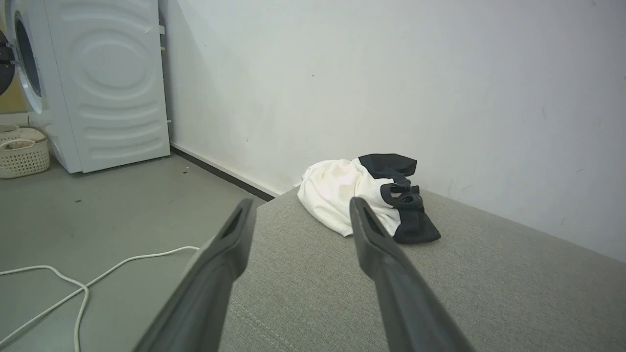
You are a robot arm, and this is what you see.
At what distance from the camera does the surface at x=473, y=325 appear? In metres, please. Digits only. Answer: 0.247
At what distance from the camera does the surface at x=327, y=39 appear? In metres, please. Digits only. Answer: 0.763
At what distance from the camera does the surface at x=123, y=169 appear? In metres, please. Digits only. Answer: 1.282
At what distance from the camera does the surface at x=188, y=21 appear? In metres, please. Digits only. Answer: 1.101
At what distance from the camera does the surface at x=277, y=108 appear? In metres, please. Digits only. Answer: 0.959
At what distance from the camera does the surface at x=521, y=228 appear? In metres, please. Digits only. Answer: 0.431
